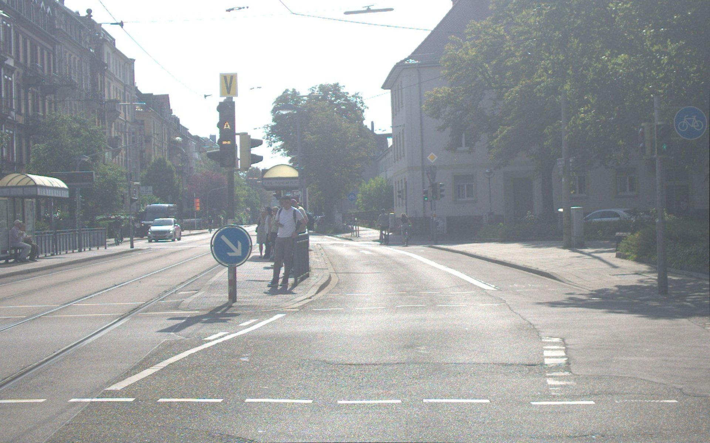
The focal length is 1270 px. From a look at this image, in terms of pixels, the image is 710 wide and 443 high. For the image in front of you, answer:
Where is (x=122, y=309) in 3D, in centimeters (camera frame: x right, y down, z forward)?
(-371, 148, 2040)

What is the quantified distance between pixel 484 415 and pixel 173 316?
1000 cm

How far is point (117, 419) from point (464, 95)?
61.1 meters

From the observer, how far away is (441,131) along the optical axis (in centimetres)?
7583

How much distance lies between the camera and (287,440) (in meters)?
8.29

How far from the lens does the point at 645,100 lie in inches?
1134

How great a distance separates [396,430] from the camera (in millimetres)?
8766

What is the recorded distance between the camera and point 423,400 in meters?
10.1

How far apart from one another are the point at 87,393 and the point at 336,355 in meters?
3.60

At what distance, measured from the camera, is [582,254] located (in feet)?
121

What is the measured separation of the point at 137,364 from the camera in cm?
1255

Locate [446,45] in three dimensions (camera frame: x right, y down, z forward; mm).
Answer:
(5672, -10371, 76826)

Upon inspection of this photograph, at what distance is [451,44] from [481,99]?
13.7 ft

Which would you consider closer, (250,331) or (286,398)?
(286,398)

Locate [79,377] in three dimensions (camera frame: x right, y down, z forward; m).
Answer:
(-2.51, 1.46, 11.64)

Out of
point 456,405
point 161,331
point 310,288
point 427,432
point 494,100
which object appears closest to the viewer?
point 427,432

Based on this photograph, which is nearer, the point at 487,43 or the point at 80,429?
the point at 80,429

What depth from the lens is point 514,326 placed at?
16.5 meters

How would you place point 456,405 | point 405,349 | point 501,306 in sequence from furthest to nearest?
point 501,306
point 405,349
point 456,405

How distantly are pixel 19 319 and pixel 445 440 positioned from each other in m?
11.8

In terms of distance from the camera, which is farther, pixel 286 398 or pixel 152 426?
pixel 286 398

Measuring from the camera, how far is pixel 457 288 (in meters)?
25.8

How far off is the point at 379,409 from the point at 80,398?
251 centimetres
